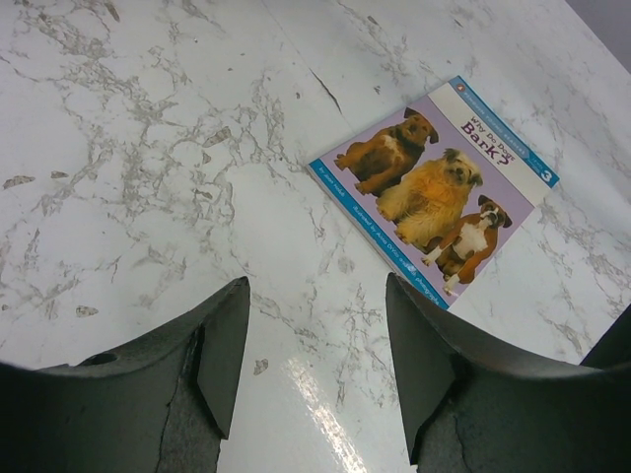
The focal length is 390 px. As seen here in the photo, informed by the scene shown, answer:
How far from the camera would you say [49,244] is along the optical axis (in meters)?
0.22

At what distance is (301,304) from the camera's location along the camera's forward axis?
0.852 feet

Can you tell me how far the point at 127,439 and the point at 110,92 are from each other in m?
0.28

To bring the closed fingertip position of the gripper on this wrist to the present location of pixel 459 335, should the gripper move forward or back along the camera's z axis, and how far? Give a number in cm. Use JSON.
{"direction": "back", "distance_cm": 6.1}

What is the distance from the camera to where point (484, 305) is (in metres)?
0.31

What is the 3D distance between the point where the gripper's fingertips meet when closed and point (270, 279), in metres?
0.12

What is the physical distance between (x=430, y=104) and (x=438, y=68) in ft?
0.22

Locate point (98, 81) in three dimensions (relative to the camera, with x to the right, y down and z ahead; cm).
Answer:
(-16.1, -11.3, 27.5)

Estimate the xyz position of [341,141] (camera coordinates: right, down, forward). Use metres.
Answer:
(0.017, -0.082, 0.330)

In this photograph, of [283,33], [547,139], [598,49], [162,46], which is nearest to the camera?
[162,46]

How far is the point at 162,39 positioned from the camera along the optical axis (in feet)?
1.01

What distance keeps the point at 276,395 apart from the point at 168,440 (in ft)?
0.56

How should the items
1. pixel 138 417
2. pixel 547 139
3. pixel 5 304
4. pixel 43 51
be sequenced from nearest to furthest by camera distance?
1. pixel 138 417
2. pixel 5 304
3. pixel 43 51
4. pixel 547 139

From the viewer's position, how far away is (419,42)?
424mm

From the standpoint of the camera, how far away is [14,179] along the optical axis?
23.0 cm

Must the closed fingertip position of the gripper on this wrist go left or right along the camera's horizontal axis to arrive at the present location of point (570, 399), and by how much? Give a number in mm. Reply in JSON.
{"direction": "right", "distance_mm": 30}

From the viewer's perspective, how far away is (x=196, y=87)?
0.30 metres

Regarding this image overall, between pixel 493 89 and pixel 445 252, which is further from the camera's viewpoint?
pixel 493 89

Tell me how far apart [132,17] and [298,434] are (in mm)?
335

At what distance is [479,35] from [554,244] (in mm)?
279

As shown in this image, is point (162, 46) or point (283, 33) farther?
point (283, 33)

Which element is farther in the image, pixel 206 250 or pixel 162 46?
pixel 162 46

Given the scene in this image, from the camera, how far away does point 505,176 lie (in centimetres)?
37.0

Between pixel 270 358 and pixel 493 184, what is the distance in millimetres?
260

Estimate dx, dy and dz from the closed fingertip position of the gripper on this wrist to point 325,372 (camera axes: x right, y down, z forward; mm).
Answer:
(5, 68, 98)

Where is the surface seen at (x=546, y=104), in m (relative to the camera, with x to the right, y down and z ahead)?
(0.271, -0.160, 0.460)

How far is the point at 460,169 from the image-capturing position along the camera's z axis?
0.35m
